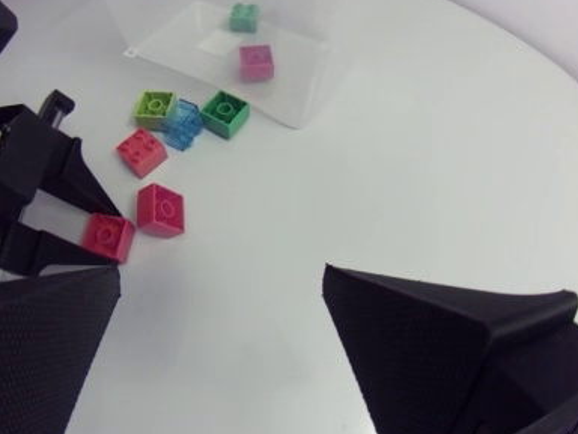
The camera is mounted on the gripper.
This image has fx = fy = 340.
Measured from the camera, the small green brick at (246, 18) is 20.8 centimetres away.
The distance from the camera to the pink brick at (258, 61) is 24.7 centimetres.
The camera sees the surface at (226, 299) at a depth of 24.1 centimetres.
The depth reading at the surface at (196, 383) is 21.5 centimetres.
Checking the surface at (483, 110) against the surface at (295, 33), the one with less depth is the surface at (295, 33).
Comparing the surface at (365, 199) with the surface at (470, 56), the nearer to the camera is the surface at (365, 199).
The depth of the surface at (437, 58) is 37.2 centimetres.
